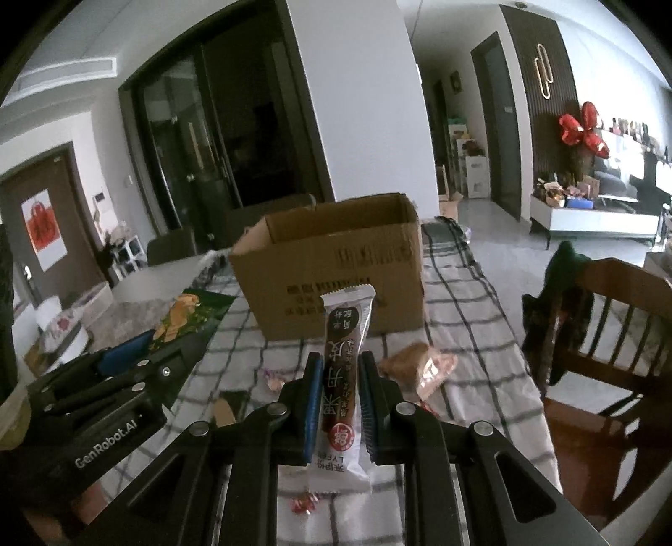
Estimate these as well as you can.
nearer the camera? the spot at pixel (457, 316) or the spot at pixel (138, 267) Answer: spot at pixel (457, 316)
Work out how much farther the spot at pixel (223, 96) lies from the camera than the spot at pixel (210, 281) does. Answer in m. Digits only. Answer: 0.62
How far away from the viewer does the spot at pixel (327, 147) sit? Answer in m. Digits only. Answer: 1.27
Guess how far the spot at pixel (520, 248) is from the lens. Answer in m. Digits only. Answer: 1.78
